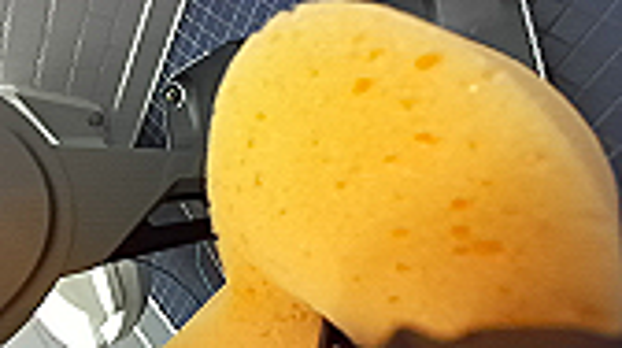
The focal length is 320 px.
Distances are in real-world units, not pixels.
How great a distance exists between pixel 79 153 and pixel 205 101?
47.0 centimetres

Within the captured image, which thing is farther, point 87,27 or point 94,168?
point 87,27

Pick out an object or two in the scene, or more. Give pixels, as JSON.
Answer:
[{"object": "sponge", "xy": [398, 175]}, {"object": "tiled floor", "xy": [579, 46]}]

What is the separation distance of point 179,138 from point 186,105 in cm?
7.2

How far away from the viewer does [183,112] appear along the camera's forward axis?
671 mm

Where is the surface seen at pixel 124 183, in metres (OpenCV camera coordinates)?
(-0.123, 0.004, 0.222)

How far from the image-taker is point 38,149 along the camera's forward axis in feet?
0.531

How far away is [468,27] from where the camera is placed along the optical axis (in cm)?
39.1

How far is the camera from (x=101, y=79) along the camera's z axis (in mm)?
1102

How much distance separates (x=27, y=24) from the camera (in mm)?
870

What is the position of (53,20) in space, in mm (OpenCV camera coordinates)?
(-706, -445, 911)

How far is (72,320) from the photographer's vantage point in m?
0.690

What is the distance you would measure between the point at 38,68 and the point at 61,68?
60 mm

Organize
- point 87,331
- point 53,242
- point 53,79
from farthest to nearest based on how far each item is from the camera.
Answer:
point 53,79, point 87,331, point 53,242

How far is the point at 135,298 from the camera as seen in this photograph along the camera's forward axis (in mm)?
644

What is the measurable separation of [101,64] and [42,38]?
180 mm

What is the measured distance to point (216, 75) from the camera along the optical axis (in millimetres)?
620

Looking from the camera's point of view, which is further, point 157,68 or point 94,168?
point 157,68
